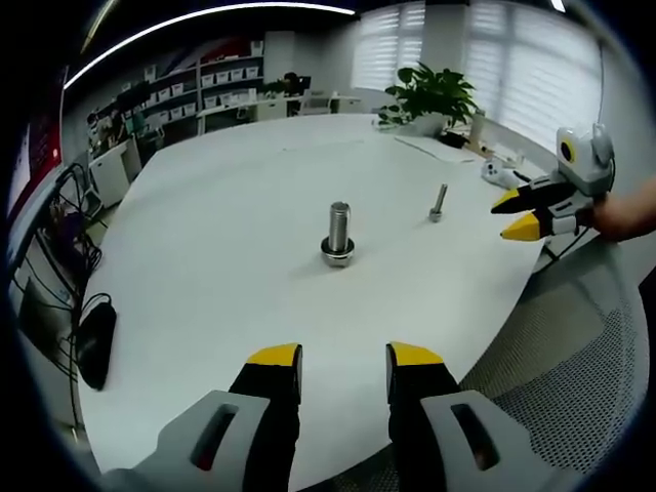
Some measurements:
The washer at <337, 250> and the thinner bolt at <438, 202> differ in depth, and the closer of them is the washer.
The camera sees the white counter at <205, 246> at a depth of 24.8 centimetres.
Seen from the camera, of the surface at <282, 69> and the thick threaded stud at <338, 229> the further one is the surface at <282, 69>.
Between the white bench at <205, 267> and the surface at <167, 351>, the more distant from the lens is the white bench at <205, 267>.
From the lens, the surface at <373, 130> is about 77.2 centimetres away.
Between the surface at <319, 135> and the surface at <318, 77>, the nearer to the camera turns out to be the surface at <319, 135>.
